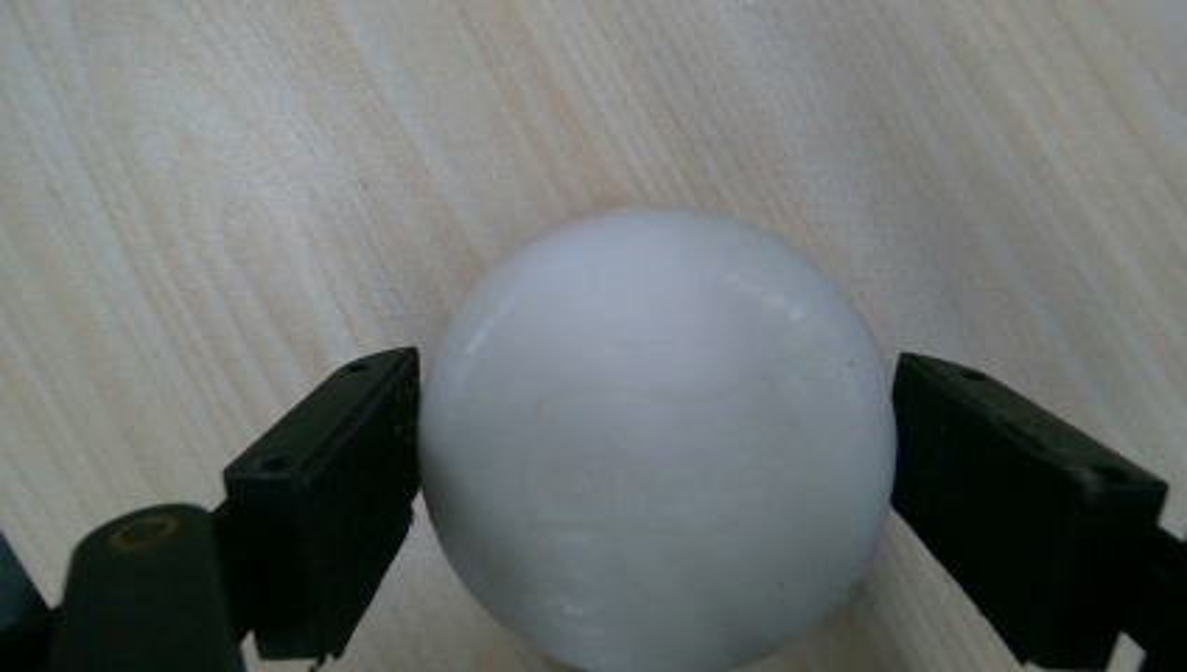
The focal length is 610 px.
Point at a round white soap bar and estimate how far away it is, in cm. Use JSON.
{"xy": [656, 415], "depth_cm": 7.7}
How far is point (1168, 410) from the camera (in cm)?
11.2
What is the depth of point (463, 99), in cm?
11.1
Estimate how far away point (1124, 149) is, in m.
0.11
